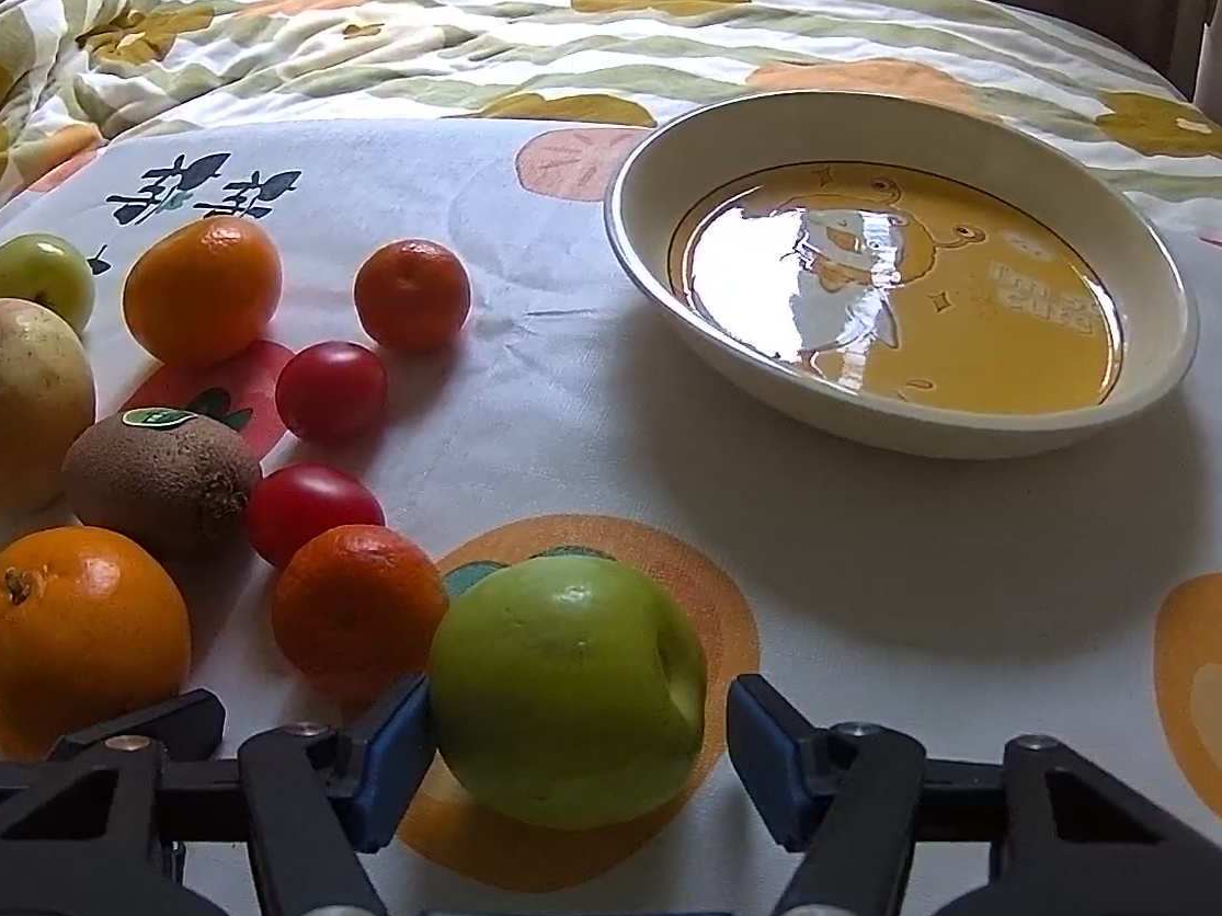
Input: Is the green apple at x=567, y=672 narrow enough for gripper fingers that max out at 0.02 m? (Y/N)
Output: N
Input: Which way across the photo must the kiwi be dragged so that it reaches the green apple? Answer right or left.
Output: Right
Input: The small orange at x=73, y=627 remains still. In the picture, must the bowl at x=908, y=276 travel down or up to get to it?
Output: Down
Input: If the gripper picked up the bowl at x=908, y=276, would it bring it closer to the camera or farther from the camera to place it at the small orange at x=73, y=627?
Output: Closer
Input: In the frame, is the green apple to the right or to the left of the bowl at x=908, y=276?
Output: Left
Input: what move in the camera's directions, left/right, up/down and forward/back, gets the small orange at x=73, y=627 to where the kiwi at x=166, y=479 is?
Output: Right 0.004 m, up 0.032 m, forward 0.039 m
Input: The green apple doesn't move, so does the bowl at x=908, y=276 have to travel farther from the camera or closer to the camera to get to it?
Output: Closer
